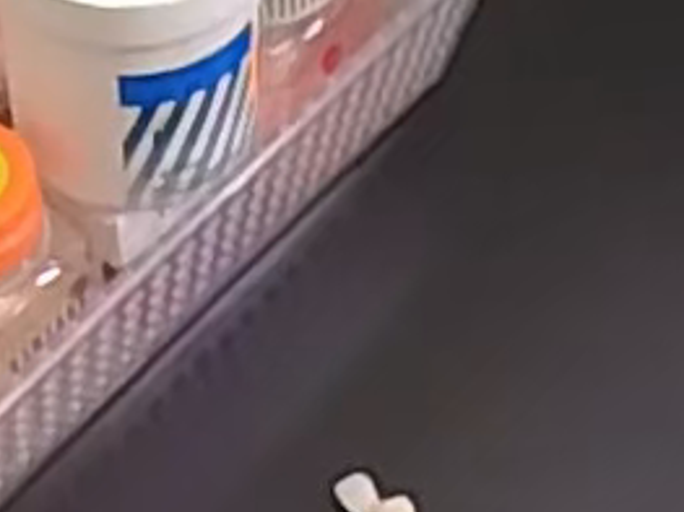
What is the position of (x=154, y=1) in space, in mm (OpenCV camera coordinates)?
(-33, -45, 300)

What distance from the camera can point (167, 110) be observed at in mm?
323

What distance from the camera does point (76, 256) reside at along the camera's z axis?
34.8 cm

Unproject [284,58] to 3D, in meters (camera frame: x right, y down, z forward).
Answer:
(-0.013, -0.044, 0.375)

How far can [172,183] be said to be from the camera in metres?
0.340

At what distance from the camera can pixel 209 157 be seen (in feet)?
1.119

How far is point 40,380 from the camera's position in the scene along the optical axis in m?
0.329

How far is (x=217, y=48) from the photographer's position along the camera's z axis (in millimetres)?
317

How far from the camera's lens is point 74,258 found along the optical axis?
13.71 inches

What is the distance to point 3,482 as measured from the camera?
35.2cm

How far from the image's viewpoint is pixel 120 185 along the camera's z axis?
34.0 cm
